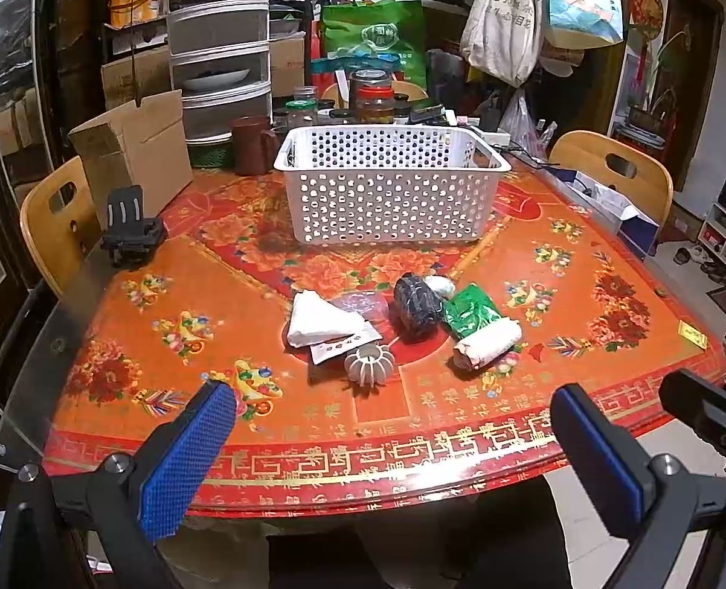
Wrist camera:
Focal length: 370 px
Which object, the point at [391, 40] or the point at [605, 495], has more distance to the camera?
My answer is the point at [391, 40].

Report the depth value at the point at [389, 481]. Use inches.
Around 10.6 inches.

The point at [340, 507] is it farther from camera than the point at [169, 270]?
no

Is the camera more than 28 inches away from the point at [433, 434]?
no

